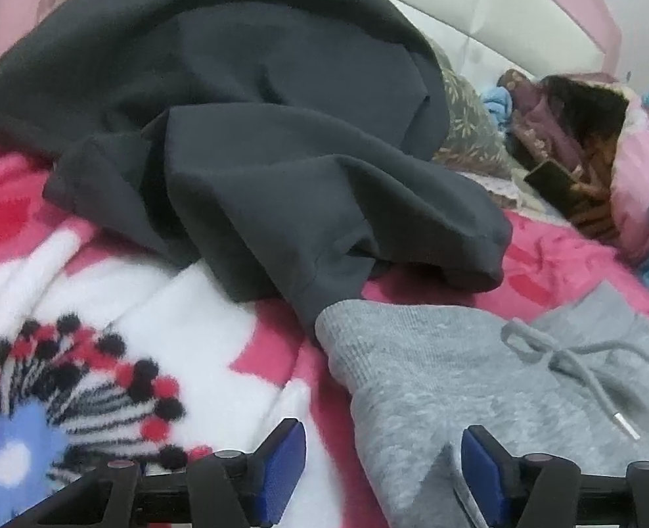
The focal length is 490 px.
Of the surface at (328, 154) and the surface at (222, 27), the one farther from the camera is the surface at (222, 27).
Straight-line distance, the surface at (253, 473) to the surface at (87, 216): 17.6 cm.
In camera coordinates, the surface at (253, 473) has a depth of 9.9 cm.
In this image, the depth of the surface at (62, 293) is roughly 19.4 cm.
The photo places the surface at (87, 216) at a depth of 22.4 cm.
